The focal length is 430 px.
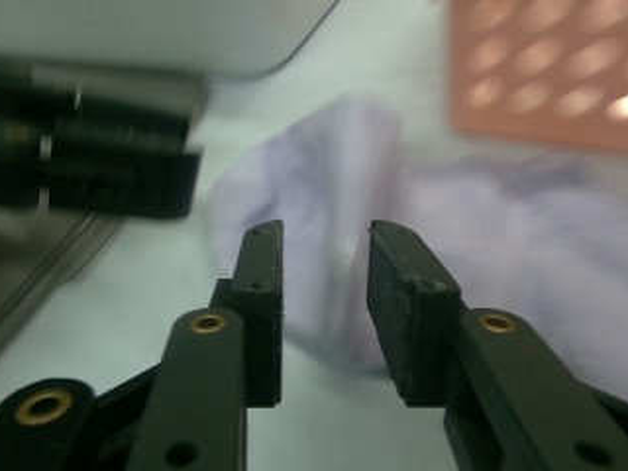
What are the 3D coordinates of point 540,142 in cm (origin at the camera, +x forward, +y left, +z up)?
(16.4, -8.5, 3.5)

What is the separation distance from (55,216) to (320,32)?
179 millimetres

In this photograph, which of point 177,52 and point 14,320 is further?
point 177,52

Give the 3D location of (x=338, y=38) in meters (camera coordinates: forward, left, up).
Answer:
(0.246, -0.014, 0.114)

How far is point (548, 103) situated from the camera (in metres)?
0.15

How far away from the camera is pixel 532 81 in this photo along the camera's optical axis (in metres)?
0.14

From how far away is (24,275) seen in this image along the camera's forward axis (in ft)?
0.57

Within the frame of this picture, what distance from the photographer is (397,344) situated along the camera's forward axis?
0.260 ft

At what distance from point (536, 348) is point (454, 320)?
0.043ft

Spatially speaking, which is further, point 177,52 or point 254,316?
point 177,52

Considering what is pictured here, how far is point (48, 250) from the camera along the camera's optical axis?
0.589 feet

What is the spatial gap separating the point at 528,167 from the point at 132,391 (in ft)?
0.49

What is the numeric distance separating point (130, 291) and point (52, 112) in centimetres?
7.2

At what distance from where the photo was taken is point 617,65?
0.13 m

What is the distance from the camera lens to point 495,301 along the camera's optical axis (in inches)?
5.16

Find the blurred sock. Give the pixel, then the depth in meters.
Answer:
[487,244], 0.143 meters

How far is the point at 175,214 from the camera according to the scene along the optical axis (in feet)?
0.41

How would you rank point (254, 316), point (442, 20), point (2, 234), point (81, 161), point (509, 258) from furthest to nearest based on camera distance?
point (442, 20) → point (2, 234) → point (509, 258) → point (81, 161) → point (254, 316)
